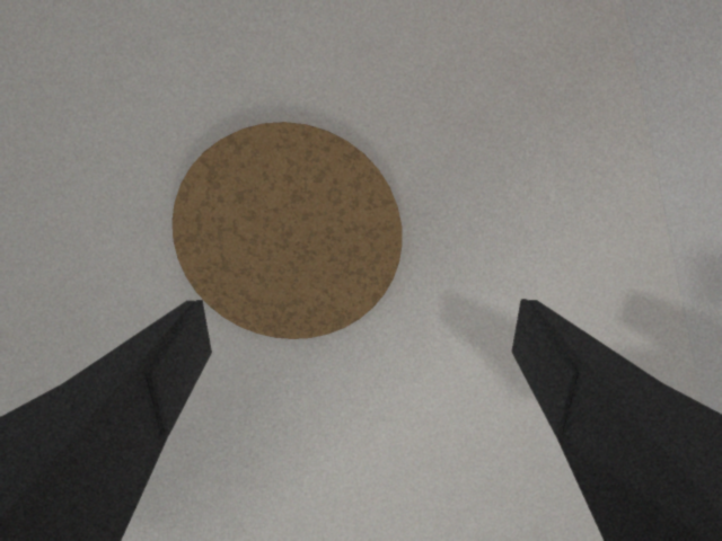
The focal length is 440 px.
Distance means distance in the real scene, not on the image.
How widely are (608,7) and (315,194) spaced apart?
0.433ft

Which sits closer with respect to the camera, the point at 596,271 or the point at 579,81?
the point at 579,81

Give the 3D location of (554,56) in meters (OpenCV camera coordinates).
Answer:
(0.075, -0.083, 0.170)

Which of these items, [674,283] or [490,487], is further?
[490,487]

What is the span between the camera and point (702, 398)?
0.795 feet

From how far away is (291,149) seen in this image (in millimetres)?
178

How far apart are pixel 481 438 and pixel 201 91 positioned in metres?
0.226

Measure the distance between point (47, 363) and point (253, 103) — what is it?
17.0 cm

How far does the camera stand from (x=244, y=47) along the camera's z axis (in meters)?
0.166

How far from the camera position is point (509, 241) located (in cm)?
20.1

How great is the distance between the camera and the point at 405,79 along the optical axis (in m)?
0.172

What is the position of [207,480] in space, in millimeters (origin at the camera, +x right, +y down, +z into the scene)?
(-91, 124, 258)

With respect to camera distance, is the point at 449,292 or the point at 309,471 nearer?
the point at 449,292

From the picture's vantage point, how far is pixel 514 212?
19.5cm

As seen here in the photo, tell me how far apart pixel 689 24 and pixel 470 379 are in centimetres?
17.9

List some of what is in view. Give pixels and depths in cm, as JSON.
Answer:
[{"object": "coaster", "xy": [287, 230], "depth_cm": 19.2}]

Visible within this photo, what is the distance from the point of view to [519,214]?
19.6 cm

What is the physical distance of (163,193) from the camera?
0.188 metres
